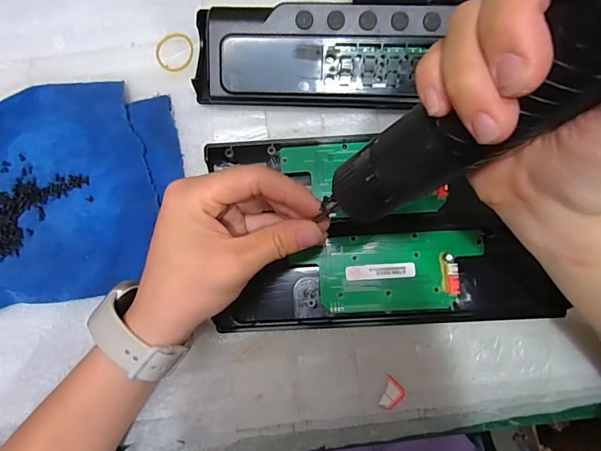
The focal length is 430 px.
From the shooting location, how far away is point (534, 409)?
0.309 metres

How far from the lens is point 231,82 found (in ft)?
1.000

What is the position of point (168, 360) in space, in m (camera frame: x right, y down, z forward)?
(-0.075, 0.076, 0.243)

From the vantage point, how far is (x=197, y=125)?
0.330 m

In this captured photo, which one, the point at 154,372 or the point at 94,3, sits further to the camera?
the point at 94,3

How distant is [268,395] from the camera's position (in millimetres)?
311

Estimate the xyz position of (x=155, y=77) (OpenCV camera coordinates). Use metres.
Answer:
(-0.114, -0.116, 0.335)

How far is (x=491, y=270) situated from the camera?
1.008ft

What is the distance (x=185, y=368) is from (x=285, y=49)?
9.41 inches

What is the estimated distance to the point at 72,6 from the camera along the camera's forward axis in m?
0.338

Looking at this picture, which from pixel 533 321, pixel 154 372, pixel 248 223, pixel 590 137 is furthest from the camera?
pixel 533 321

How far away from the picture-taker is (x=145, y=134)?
1.055 ft

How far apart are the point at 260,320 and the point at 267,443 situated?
8.9 cm

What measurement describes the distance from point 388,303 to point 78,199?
0.243 m

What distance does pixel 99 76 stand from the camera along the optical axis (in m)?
0.338

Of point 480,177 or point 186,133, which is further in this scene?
point 186,133

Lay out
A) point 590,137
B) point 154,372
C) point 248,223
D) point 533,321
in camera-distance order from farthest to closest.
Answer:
point 533,321, point 248,223, point 154,372, point 590,137

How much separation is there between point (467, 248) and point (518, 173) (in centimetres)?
15.1

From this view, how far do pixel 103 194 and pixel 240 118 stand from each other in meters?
0.119

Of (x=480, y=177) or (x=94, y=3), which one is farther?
(x=94, y=3)

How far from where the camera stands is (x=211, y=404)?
308 mm

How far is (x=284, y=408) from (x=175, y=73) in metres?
0.268

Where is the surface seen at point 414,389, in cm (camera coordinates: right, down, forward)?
(8.3, 11.8, 31.0)
